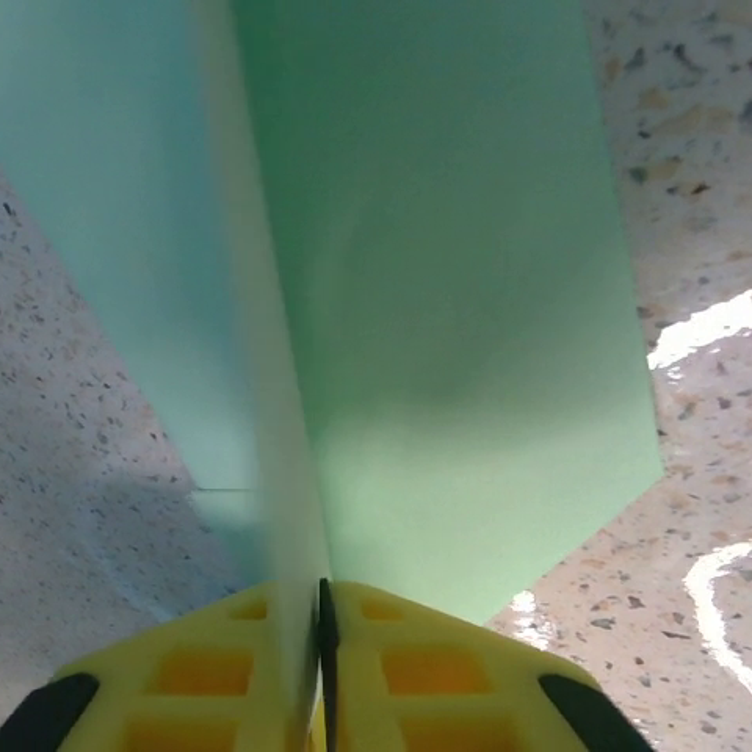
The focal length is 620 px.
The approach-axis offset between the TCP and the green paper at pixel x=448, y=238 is 1.5 centimeters.
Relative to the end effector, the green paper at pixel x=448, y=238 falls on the right.
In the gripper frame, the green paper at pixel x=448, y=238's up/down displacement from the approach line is 5.3 centimeters up.
